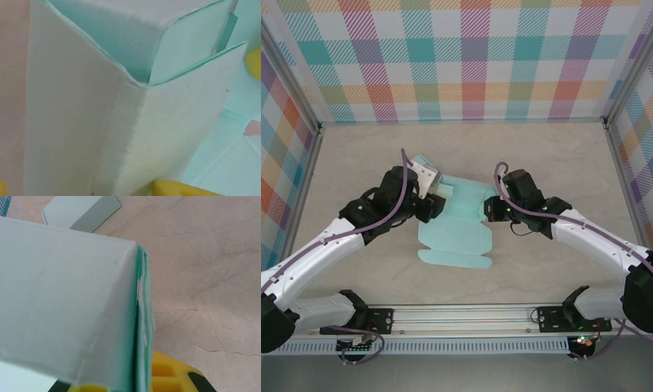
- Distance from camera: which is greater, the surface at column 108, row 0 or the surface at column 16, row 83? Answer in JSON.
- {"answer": "surface at column 16, row 83"}
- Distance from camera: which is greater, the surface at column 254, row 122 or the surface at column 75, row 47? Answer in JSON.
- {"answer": "surface at column 254, row 122"}
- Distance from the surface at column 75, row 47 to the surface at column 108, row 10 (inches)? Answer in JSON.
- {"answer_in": 0.4}
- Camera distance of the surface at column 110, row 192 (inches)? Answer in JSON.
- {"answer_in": 3.2}
